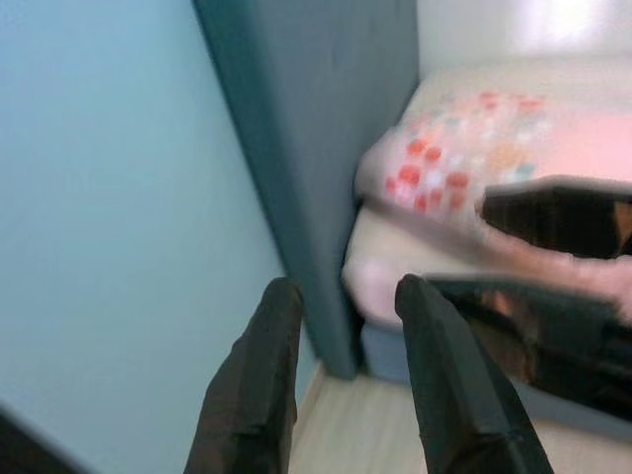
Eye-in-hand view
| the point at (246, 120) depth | 56 centimetres |
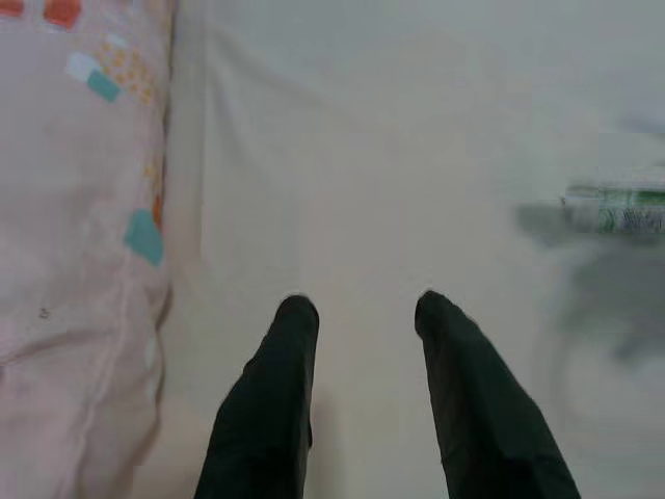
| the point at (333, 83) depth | 43 centimetres |
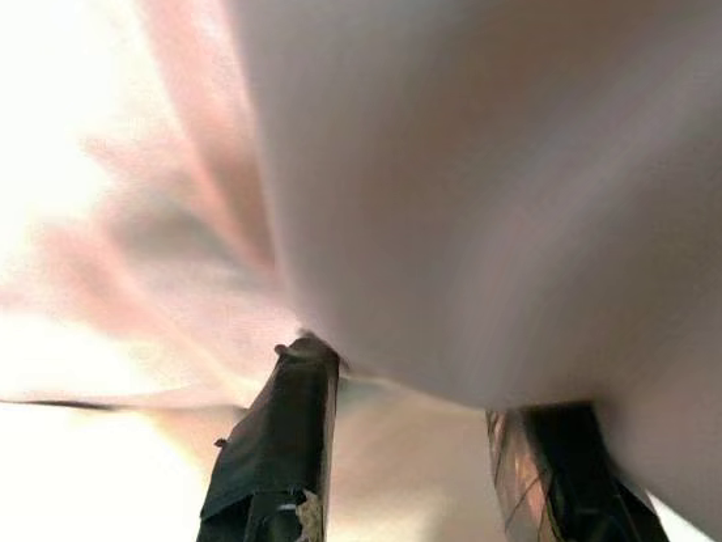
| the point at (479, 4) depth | 11 centimetres |
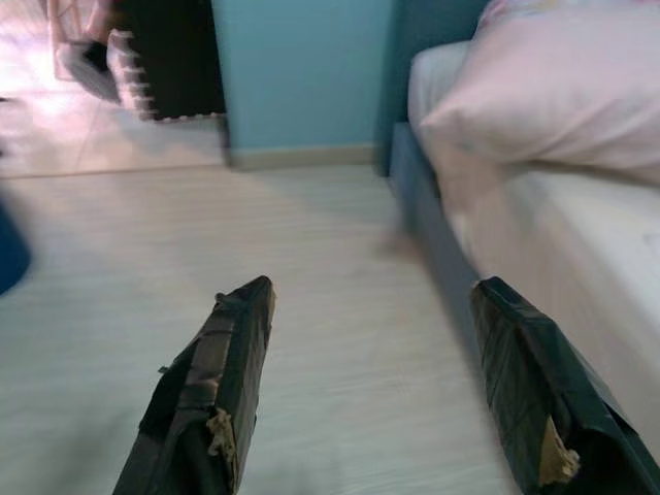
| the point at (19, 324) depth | 89 centimetres |
